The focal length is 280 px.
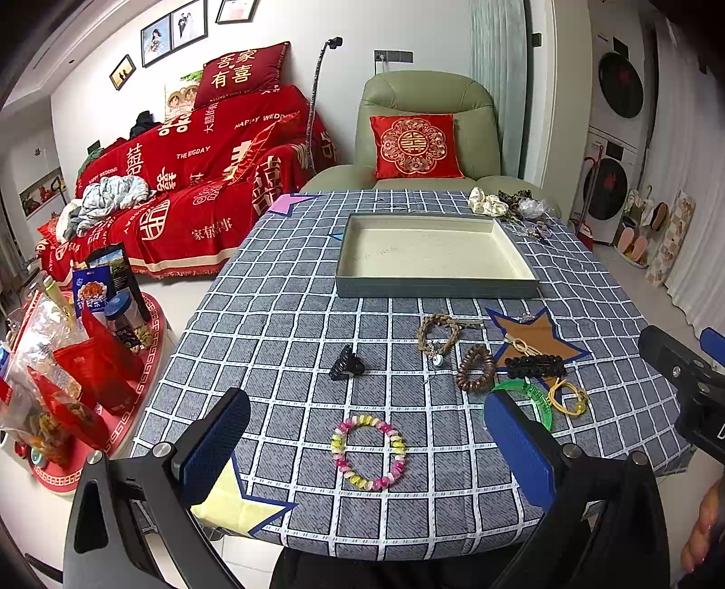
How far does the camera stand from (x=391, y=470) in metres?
0.208

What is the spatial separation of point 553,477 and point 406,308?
30.8 cm

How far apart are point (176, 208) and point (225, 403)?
1481mm

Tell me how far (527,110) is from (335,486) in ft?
5.674

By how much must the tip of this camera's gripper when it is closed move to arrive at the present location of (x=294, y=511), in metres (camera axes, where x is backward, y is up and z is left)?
(-0.051, -0.132, 0.059)

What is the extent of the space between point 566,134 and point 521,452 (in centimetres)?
157.8

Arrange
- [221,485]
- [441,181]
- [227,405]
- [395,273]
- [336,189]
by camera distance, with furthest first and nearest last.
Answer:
1. [441,181]
2. [336,189]
3. [395,273]
4. [221,485]
5. [227,405]

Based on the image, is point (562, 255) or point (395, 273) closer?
point (395, 273)

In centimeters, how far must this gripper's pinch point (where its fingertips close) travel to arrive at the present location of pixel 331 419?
14.1

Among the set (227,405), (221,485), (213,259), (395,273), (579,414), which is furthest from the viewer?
(213,259)

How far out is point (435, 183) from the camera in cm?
106.0

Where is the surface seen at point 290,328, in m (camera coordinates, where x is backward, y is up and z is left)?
(-0.340, -0.023, 0.094)

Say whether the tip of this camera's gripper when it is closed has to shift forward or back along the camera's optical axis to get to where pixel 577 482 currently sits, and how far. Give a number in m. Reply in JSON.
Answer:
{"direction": "back", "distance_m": 0.082}

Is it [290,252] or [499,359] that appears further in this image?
[290,252]

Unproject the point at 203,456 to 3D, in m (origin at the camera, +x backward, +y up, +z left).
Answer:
(-0.067, -0.045, 0.050)

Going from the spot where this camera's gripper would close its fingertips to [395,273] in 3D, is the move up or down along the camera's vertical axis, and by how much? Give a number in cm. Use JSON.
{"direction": "up", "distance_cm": 8.9}

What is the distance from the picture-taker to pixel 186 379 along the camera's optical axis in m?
0.279

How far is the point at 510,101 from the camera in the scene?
101.5 cm

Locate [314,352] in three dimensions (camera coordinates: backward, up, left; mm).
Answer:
(-311, -48, 58)

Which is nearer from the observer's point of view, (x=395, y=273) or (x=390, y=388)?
(x=390, y=388)

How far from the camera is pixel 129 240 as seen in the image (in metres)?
1.135

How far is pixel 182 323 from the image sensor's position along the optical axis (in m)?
1.146

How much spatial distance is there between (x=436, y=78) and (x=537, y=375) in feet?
5.127

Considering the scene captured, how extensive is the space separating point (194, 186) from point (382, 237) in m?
1.461

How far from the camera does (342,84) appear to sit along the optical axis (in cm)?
140.4

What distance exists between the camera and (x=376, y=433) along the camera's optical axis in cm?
23.8

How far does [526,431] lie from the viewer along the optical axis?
75 millimetres
